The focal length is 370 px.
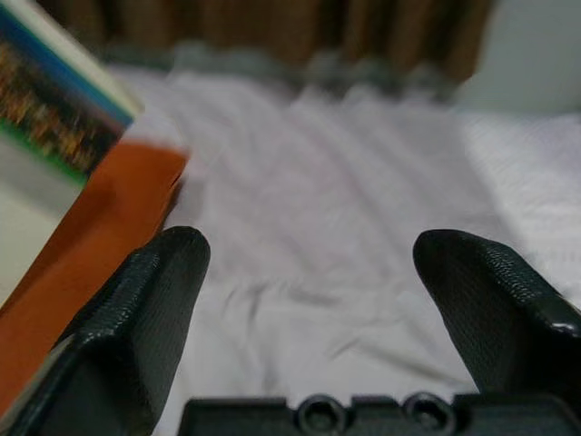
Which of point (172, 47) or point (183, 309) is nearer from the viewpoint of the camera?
point (183, 309)

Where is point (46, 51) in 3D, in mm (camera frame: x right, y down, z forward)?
(-210, -141, 318)

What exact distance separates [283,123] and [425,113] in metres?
0.349

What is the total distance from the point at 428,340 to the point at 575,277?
307mm

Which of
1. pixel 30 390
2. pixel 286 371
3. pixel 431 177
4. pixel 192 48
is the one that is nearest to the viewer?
pixel 30 390

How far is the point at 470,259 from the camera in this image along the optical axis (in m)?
0.079

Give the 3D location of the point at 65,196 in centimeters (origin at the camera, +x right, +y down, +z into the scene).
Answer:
(-20.1, -1.5, 33.0)

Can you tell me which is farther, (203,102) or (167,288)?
(203,102)

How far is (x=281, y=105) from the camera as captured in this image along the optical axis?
0.880 meters

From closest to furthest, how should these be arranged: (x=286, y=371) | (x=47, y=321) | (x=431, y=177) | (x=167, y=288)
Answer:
(x=167, y=288) → (x=47, y=321) → (x=286, y=371) → (x=431, y=177)

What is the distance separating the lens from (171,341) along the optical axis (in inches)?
2.99

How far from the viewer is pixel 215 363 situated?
33.4cm

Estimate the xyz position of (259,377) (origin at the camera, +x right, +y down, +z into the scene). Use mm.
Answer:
(-27, 147, 330)

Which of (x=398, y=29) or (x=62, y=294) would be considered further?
(x=398, y=29)

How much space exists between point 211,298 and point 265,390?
0.110 meters

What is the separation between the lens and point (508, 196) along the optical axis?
671 millimetres

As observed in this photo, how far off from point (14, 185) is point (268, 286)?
257 millimetres

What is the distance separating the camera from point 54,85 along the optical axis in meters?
0.323

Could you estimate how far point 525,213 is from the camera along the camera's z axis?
24.82 inches

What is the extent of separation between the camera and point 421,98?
934mm

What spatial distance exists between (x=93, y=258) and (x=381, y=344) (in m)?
0.293

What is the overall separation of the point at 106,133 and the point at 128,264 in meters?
0.333

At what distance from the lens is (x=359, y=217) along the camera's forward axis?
581 millimetres
